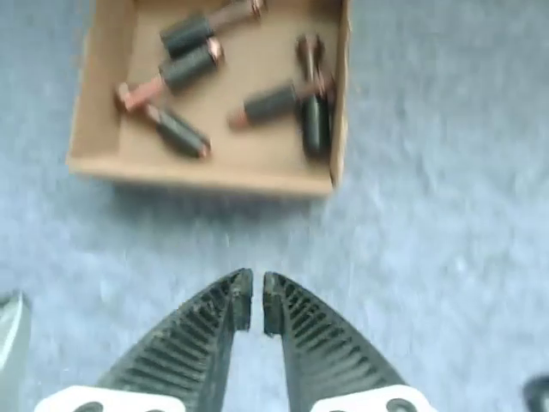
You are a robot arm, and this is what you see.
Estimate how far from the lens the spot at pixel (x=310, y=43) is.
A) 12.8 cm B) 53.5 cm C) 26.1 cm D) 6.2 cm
C) 26.1 cm
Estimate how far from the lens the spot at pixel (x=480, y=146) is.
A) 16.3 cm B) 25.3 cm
B) 25.3 cm
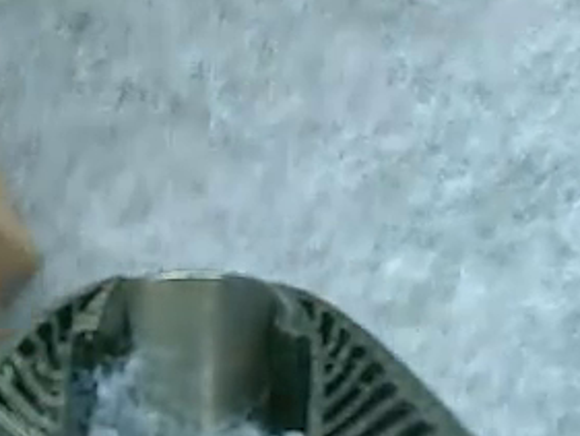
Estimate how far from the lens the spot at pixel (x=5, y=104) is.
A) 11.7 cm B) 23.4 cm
B) 23.4 cm
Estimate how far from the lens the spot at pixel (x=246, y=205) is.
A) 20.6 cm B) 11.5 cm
A) 20.6 cm
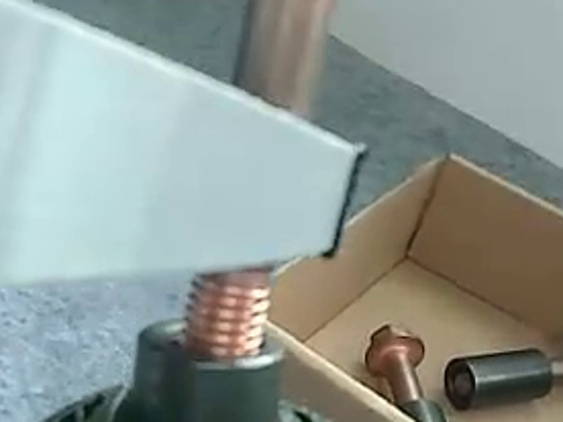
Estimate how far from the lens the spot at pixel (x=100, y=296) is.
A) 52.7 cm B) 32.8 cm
B) 32.8 cm
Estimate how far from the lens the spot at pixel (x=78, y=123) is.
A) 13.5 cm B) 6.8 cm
B) 6.8 cm
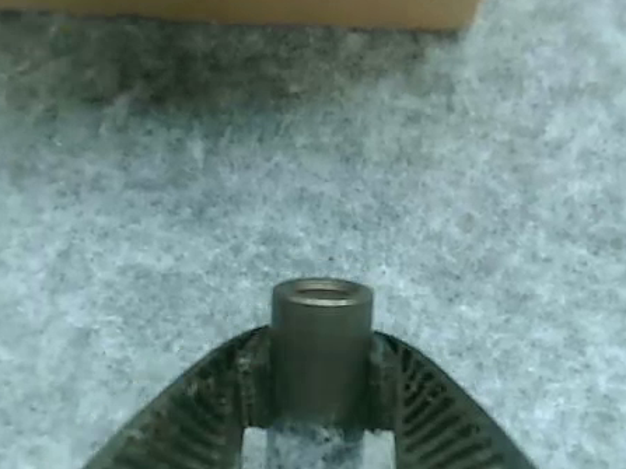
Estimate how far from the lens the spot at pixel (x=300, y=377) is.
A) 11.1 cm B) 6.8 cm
A) 11.1 cm
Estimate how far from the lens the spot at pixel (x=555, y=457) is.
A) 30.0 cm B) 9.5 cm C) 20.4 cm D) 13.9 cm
D) 13.9 cm
